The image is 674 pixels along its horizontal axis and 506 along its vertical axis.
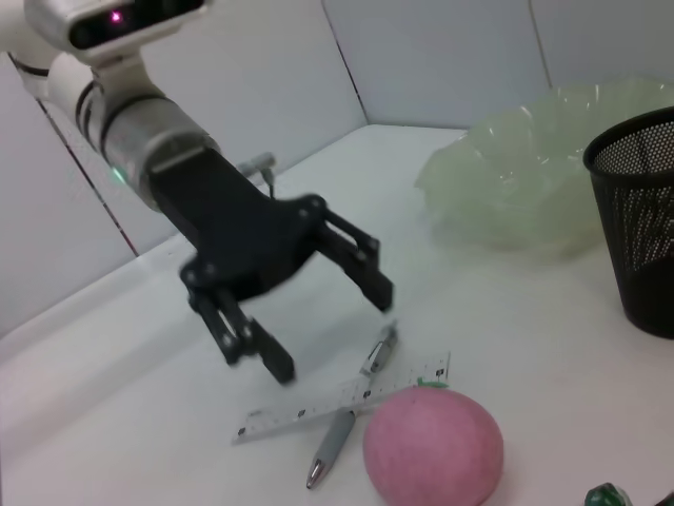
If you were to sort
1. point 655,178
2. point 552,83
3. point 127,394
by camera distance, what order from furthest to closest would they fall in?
point 552,83 → point 127,394 → point 655,178

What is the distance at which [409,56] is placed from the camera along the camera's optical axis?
0.812m

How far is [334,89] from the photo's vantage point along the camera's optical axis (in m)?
0.968

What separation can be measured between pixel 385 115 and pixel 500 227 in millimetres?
501

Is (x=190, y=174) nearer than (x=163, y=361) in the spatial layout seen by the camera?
Yes

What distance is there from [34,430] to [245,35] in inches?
22.49

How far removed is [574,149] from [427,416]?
38.1cm

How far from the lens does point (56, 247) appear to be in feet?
2.708

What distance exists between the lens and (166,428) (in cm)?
48.6

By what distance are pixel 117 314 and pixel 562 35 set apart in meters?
0.546

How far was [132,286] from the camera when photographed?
78.7 cm

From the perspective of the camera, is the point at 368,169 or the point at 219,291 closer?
the point at 219,291

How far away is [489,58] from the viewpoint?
2.260 feet

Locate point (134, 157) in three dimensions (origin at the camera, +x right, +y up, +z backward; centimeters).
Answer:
(-12.6, 5.9, -38.6)

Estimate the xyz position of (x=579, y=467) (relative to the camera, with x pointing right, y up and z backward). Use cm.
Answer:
(11.4, -10.3, -31.1)

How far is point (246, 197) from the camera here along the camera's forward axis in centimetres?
36.9

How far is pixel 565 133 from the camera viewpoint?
0.588 metres

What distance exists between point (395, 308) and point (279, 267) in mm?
179

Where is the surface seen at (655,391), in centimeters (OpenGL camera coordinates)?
(16.1, -7.0, -33.3)

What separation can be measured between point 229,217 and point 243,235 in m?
0.016

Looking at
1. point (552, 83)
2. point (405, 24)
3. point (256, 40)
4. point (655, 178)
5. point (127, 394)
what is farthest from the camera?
point (256, 40)

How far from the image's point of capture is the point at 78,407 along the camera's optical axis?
57.0 centimetres

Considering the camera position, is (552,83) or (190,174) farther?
(552,83)
